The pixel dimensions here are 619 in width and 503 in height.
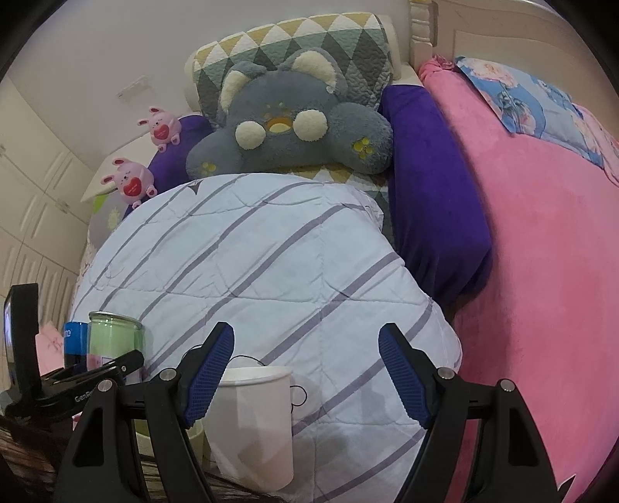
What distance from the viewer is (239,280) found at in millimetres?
214

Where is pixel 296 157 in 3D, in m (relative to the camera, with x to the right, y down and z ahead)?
(-0.024, -0.305, 0.629)

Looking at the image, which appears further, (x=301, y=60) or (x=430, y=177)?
(x=301, y=60)

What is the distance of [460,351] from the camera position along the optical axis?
0.615 feet

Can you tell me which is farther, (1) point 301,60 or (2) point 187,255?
(1) point 301,60

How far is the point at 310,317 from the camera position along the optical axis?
0.611 feet

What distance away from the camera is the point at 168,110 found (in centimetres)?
87.7

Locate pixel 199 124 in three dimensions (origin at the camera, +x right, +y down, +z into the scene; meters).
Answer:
(-0.371, -0.491, 0.671)

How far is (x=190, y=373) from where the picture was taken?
74mm

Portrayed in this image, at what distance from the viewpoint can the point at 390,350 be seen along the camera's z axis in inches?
3.95

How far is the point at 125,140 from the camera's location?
3.368 ft

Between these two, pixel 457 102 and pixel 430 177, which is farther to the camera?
pixel 457 102

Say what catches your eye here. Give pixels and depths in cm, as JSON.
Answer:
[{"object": "pale blue striped quilt", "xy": [271, 263], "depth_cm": 21.2}, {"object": "grey plush toy", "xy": [286, 132], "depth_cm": 58.7}, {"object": "white paper cup", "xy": [253, 422], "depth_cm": 11.2}]

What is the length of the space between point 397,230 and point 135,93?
1345 millimetres

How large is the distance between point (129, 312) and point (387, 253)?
0.30 m

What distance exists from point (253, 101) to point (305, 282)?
2.010ft

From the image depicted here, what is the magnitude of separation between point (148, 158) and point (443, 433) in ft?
4.05

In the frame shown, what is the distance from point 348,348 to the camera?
170 mm
